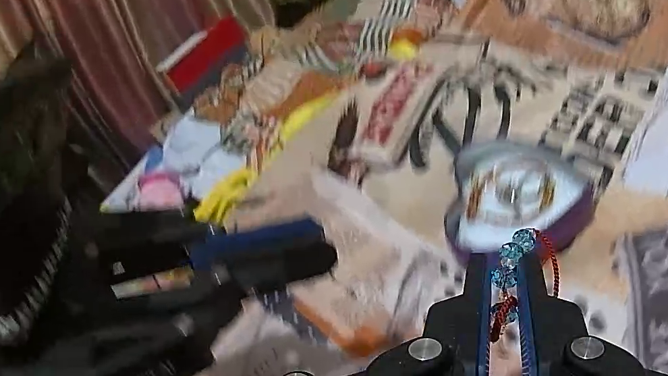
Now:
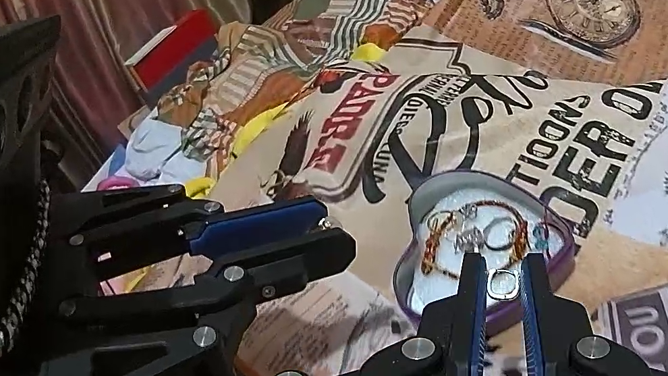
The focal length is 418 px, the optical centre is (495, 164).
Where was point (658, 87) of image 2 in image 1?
[664, 68]
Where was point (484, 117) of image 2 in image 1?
[513, 98]
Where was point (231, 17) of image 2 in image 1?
[259, 24]
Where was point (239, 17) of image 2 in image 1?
[266, 24]
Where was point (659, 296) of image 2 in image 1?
[667, 230]
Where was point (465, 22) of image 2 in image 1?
[491, 20]
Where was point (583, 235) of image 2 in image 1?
[602, 188]
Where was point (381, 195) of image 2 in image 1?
[427, 163]
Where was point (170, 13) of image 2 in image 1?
[196, 21]
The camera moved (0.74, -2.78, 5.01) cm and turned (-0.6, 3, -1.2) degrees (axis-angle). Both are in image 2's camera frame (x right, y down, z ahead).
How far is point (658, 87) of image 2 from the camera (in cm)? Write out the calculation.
Match in image 1: (664, 68)
Lens distortion: too large to triangulate
Estimated depth ≈ 33.2 cm
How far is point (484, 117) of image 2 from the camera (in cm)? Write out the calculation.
Match in image 1: (513, 98)
Lens distortion: small
With the camera's turn undone = (513, 98) rotated by (0.6, -3, 1.2) degrees = (493, 94)
Parallax in y = 94 − 117 = -23 px
Pixels from centre = 94 − 164 = -70 px
Depth = (focal length × move down − pixels from centre × move ahead) ÷ parallax = (418 × (-2.78) − (-70) × 5.01) ÷ (-23) = (-1162.04 − (-350.7)) ÷ (-23) = -811.34 ÷ (-23) = 35.3 cm
